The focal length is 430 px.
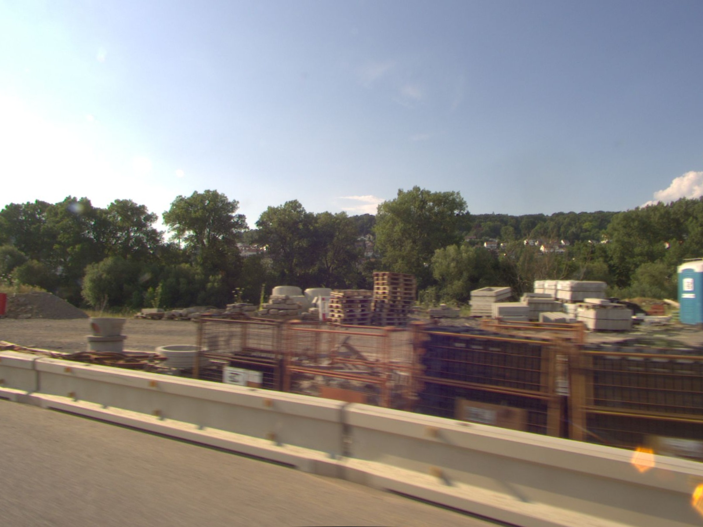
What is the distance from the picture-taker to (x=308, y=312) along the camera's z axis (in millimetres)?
17340

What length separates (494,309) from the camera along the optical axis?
616 inches

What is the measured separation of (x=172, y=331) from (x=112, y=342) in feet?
16.2

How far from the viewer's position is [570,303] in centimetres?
1594

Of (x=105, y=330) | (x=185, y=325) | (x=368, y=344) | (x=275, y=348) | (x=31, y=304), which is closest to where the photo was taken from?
(x=105, y=330)

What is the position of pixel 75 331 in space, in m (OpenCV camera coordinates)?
(-7.71, 1.83, 11.88)

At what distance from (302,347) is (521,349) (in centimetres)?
518

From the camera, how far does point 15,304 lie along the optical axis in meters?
18.4

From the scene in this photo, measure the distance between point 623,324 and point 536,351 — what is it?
609cm

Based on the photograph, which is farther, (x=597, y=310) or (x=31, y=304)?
(x=31, y=304)

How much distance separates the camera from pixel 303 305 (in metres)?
16.9

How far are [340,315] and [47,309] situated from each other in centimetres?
1397

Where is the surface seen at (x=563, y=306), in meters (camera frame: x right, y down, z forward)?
(8.05, 1.57, 16.52)

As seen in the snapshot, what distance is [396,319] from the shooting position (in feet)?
47.9

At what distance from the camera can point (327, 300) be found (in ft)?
49.9

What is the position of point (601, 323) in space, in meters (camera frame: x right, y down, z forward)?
(8.12, 1.87, 14.15)

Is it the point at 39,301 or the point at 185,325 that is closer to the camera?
the point at 185,325

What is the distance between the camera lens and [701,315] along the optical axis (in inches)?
585

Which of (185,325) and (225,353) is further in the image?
(185,325)

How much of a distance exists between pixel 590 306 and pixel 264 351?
11.1m

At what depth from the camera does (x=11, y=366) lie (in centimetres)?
505

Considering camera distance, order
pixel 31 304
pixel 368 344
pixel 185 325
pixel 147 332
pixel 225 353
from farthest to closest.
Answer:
1. pixel 31 304
2. pixel 185 325
3. pixel 147 332
4. pixel 368 344
5. pixel 225 353

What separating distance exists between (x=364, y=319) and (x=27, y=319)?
39.5ft
